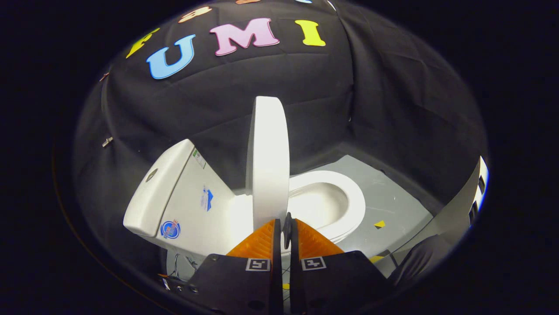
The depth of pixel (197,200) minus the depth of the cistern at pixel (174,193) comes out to 0.075 m.
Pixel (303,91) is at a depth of 0.800 m.
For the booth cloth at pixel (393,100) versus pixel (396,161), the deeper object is pixel (396,161).
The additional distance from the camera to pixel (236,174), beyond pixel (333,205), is 0.507 m.
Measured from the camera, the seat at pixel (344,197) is 0.499 m away.
